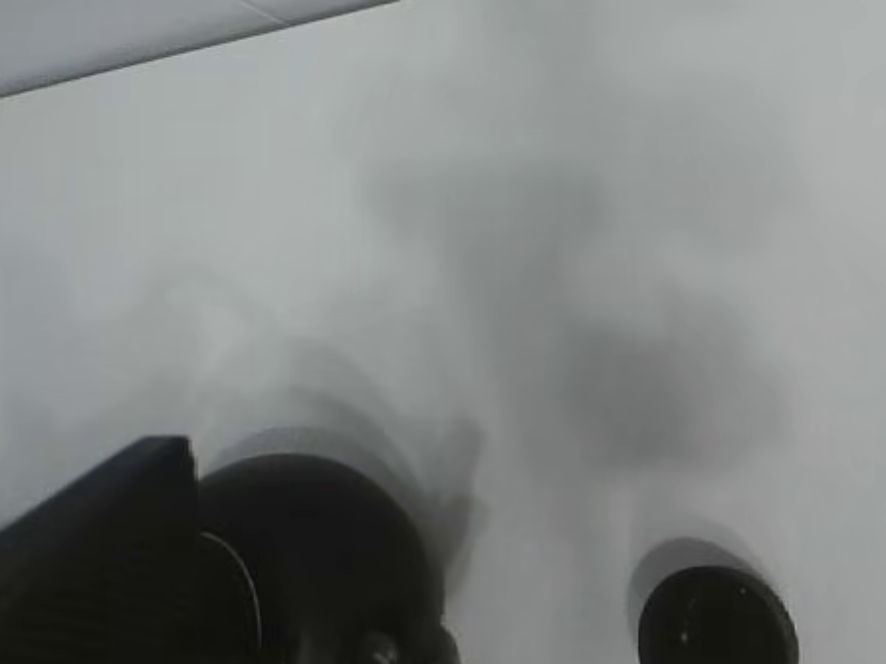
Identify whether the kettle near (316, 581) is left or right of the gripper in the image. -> left
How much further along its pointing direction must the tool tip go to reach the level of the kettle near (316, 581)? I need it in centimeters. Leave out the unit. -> 15.9
